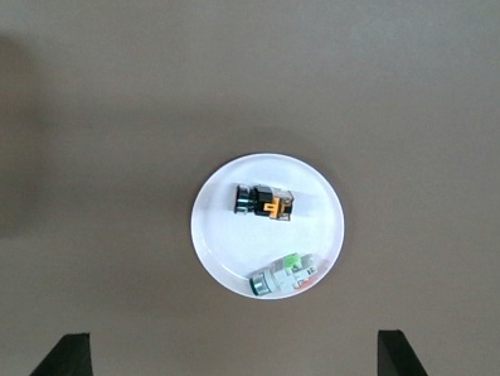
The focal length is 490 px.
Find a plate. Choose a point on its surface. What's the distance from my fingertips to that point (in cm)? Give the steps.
Where the fingertips would meet: pixel (234, 341), depth ≈ 16.4 cm
Plate: pixel (236, 244), depth ≈ 61.0 cm
Forward = object depth - fingertip depth = 61.0 - 16.4 = 44.6 cm
Right of the fingertips ≈ -2.7 cm
Down from the fingertips ≈ 4.1 cm
Distance = √(forward² + right² + down²) = √(44.6² + (-2.7)² + 4.1²) = 44.9 cm
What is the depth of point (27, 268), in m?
0.63
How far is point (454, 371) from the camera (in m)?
0.64
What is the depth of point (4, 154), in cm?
59.8
